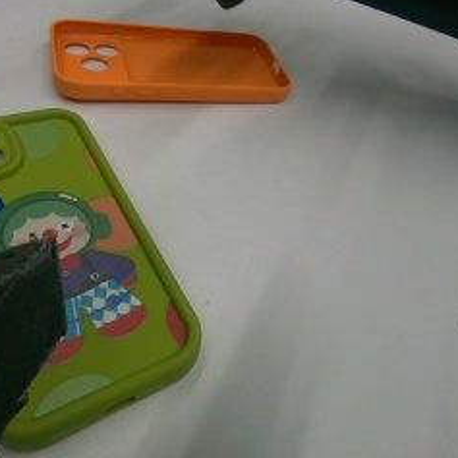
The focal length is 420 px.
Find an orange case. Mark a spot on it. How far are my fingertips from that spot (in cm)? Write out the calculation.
Where the fingertips would meet: at (267, 233), depth ≈ 11.2 cm
Orange case: at (120, 60), depth ≈ 27.7 cm
Forward = object depth - fingertip depth = 27.7 - 11.2 = 16.5 cm
Right of the fingertips ≈ -8.2 cm
Down from the fingertips ≈ -11.2 cm
Total distance = √(forward² + right² + down²) = √(16.5² + (-8.2)² + (-11.2)²) = 21.6 cm
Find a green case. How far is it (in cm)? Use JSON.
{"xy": [20, 182], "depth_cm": 18.4}
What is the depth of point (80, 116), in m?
0.216
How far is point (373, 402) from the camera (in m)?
0.166
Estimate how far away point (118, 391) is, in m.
0.137
